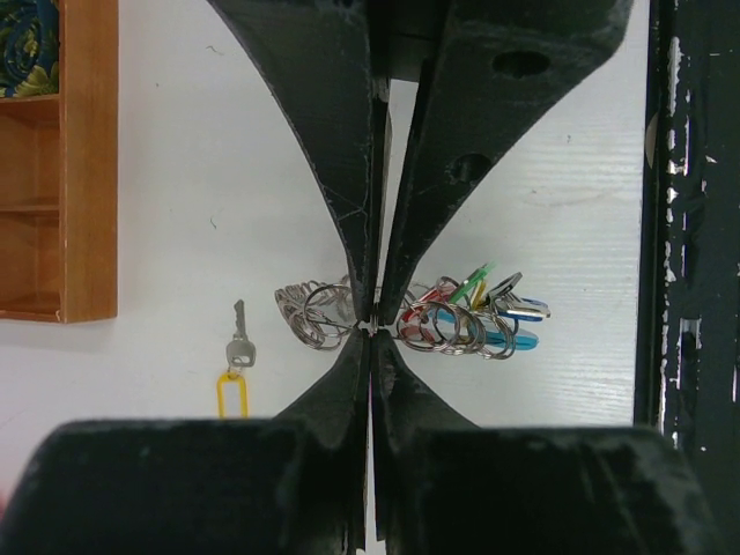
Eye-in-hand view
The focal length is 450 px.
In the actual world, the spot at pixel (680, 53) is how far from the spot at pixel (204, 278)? Estimated: 14.2 inches.
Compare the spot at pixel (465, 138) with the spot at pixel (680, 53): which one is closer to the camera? It's the spot at pixel (465, 138).
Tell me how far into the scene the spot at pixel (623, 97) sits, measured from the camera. Roughly 11.0 inches.
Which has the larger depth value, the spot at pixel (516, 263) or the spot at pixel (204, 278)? It's the spot at pixel (204, 278).
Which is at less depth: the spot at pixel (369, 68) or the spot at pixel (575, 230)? It's the spot at pixel (369, 68).
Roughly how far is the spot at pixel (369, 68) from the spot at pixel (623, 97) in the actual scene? 10.9 inches or so.
